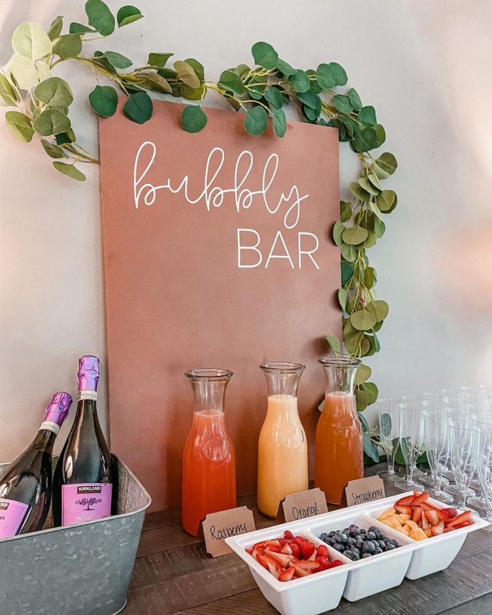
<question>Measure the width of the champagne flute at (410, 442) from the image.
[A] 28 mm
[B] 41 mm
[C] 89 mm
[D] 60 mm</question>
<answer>B</answer>
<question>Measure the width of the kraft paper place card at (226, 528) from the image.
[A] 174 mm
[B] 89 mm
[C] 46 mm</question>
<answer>B</answer>
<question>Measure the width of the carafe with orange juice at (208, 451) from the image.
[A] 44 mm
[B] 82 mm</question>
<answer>B</answer>
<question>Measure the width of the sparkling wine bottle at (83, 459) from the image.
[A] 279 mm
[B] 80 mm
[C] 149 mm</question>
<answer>B</answer>
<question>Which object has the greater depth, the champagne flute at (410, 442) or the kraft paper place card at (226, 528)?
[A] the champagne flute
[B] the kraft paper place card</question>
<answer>A</answer>
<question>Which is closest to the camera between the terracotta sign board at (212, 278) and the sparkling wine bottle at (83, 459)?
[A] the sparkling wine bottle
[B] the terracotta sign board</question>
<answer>A</answer>
